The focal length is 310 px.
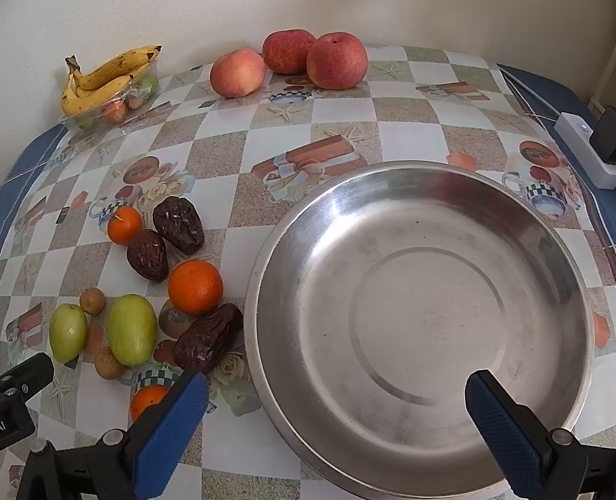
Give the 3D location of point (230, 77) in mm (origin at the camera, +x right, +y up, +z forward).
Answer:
(-100, 217, 332)

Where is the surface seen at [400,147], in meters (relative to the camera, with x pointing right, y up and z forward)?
(0.085, 0.099, 0.269)

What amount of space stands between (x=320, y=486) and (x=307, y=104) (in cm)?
36.0

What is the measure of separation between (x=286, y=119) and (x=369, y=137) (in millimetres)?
95

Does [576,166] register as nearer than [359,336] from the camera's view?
No

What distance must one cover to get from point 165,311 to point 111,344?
5.3cm

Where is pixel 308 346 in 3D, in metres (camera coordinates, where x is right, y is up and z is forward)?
(0.000, -0.062, 0.190)

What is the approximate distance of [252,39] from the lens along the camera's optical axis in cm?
42.9

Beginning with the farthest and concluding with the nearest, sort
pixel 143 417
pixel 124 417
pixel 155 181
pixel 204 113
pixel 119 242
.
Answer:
1. pixel 204 113
2. pixel 155 181
3. pixel 119 242
4. pixel 124 417
5. pixel 143 417

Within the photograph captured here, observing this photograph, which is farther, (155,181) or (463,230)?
(155,181)

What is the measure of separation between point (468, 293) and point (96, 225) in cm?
36.9

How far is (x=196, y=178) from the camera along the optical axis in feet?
0.946

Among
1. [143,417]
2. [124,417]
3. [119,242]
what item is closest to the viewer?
[143,417]

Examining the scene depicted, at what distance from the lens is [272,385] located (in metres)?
0.152

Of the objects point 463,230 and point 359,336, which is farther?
point 463,230

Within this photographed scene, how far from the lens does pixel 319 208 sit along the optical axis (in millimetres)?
215

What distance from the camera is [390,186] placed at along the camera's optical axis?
0.227 meters

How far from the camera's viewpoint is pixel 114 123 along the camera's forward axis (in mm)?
400

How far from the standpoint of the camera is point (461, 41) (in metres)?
0.384

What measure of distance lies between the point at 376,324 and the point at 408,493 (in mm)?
110

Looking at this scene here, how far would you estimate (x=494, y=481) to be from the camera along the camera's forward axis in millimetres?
104

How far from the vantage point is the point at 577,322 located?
0.474 feet

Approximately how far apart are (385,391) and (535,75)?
601 millimetres
